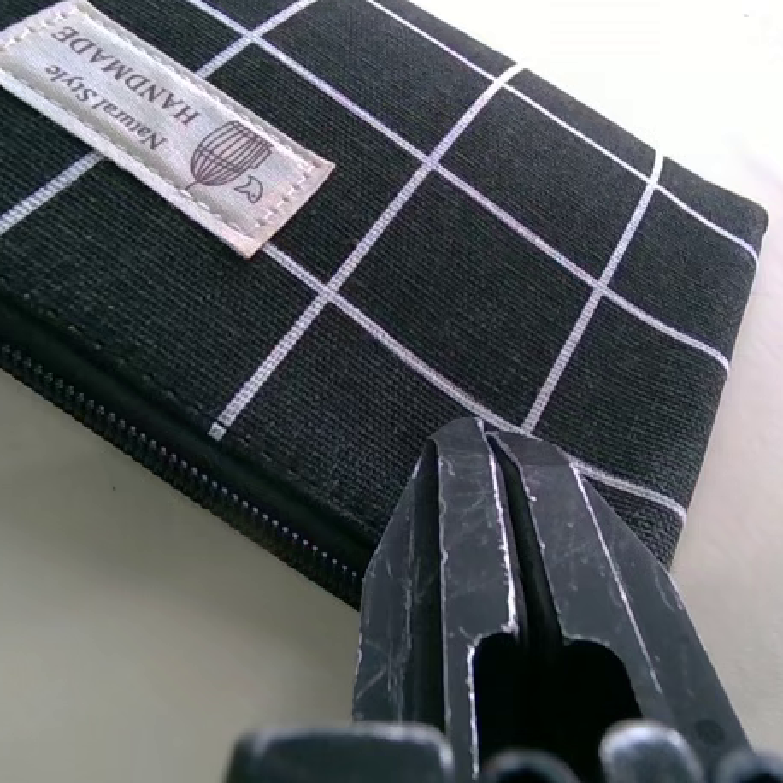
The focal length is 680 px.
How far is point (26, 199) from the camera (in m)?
0.095
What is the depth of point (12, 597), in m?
0.083
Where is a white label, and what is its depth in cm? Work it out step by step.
Position in the image: (164, 125)
Edges: (16, 24), (292, 213)
Span in pixels = √((292 − 16)² + (213 − 24)²) = 335 px
Physical span ≈ 5.4 cm
Distance from the camera = focal length × physical span ÷ span in pixels = 680 × 5.4 ÷ 335 = 11.0 cm
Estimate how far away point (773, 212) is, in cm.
17.3
